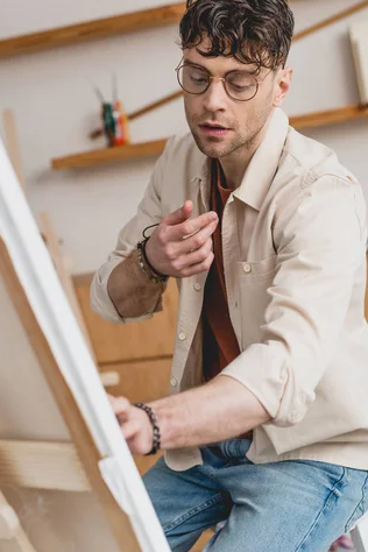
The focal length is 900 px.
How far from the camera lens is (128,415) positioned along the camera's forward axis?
99cm

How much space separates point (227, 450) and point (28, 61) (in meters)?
2.62

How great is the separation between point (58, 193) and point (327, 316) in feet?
8.93

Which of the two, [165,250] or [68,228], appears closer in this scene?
[165,250]

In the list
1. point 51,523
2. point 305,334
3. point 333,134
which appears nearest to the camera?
point 51,523

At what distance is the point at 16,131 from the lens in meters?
3.82

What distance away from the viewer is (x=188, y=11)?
1.54 metres

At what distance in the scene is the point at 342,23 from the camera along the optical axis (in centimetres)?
345

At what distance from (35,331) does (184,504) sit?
822 mm

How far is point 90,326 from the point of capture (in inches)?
140

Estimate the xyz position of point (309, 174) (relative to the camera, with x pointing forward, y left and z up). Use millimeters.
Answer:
(1483, -208, 169)

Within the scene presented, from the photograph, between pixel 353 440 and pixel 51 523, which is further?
pixel 353 440

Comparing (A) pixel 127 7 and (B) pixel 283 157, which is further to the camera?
(A) pixel 127 7

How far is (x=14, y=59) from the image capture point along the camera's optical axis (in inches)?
150

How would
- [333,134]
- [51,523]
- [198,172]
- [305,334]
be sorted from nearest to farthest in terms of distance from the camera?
[51,523] → [305,334] → [198,172] → [333,134]

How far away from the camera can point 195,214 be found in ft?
5.68

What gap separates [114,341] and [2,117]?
42.8 inches

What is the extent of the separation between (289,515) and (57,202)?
2.69 metres

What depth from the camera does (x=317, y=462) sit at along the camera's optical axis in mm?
1441

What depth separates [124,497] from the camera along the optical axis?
34.2 inches

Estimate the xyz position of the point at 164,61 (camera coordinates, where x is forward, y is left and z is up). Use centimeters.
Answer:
(364, 8, 87)

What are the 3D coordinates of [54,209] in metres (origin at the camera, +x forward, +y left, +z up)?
(3.88, 0.56, 0.29)

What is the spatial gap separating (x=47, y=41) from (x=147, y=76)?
426 millimetres
